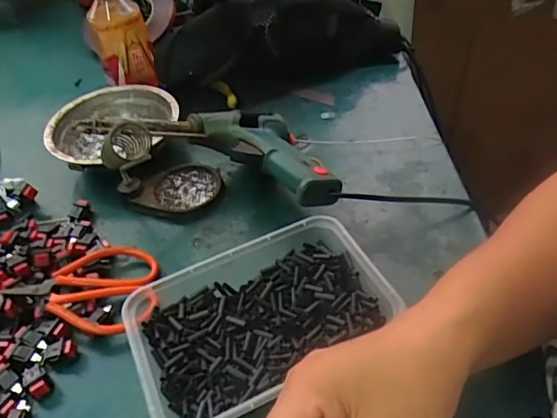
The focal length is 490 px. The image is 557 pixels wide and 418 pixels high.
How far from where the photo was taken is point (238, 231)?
1.379 ft

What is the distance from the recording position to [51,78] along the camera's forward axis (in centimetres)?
63.0

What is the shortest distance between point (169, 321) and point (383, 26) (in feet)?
1.296

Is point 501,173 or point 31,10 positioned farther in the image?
point 501,173

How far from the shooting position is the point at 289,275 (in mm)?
360

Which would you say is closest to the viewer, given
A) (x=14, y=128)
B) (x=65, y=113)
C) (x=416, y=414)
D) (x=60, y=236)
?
(x=416, y=414)

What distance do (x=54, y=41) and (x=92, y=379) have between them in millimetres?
539

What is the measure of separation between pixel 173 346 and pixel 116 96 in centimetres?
30.7

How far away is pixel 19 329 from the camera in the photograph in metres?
0.354

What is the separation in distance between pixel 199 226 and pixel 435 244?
20.0 centimetres

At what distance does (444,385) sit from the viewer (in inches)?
8.41

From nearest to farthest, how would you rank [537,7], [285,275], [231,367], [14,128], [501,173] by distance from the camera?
[231,367] < [285,275] < [14,128] < [537,7] < [501,173]

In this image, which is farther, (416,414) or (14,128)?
(14,128)

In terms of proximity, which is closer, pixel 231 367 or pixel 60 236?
pixel 231 367

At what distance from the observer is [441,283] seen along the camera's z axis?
26.1 cm

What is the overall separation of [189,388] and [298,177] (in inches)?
6.87

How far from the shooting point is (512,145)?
94.1 centimetres

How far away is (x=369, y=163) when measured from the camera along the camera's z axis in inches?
18.17

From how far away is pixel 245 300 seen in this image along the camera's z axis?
1.160 feet

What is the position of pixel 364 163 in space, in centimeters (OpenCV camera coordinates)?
(8.3, -4.3, 46.2)

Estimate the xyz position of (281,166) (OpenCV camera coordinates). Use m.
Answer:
(0.003, -0.035, 0.401)

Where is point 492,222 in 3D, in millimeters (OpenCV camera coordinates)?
(462, 29, 1030)

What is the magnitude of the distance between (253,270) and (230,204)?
0.096m
